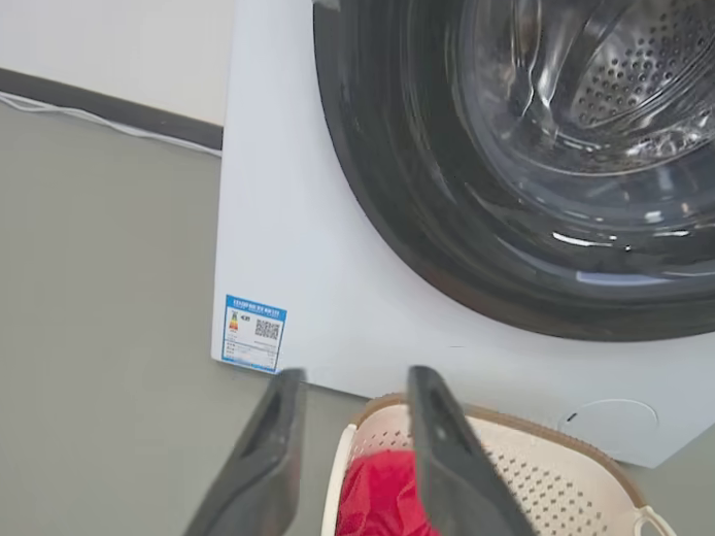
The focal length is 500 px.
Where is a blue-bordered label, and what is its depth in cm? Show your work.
Location: (253, 321)
Edges: (223, 328), (282, 340)
Size in pixels = √((282 - 223)² + (340 - 328)²) = 60 px
True size ≈ 7.5 cm
Depth = focal length × true size / size in pixels = 500 × 7.5 / 60 = 62.5 cm
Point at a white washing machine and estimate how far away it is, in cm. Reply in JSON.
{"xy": [592, 159], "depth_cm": 45.0}
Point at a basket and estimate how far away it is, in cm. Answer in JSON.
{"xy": [578, 499], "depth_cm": 52.9}
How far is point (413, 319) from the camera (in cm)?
55.1
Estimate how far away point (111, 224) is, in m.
0.808
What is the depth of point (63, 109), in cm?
97.9
